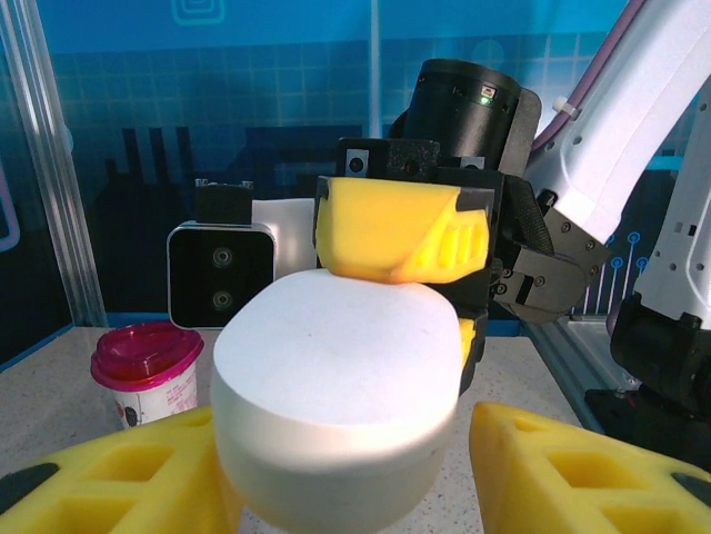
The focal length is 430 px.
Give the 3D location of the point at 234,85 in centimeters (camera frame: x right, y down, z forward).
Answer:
(-17.4, -26.1, 62.1)

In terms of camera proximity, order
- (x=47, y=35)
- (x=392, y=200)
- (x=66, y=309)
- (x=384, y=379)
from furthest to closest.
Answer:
(x=66, y=309) → (x=47, y=35) → (x=392, y=200) → (x=384, y=379)

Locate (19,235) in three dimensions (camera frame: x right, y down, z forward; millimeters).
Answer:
(-495, -46, 630)

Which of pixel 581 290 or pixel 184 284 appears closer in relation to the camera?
pixel 184 284

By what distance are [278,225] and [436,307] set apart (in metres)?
0.116

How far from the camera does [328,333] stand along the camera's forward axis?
73mm

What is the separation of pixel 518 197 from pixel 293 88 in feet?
1.550

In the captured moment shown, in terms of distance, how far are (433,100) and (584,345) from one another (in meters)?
0.487

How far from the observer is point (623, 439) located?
403 mm

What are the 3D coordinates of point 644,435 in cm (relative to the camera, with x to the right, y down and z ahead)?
(24.4, 14.2, 36.1)

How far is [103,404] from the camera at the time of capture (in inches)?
19.25

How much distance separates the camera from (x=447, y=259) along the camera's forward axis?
0.112m

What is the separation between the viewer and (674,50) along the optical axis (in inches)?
9.54

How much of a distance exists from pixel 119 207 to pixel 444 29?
0.561 m

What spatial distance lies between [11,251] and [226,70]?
404mm

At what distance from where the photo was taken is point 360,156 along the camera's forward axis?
17.1cm

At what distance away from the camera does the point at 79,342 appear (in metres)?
0.637

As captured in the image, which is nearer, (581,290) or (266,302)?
(266,302)

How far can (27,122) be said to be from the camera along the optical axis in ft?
2.066

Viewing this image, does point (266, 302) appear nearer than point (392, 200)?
Yes

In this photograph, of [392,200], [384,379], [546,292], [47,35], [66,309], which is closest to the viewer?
[384,379]

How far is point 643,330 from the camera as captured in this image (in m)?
0.344
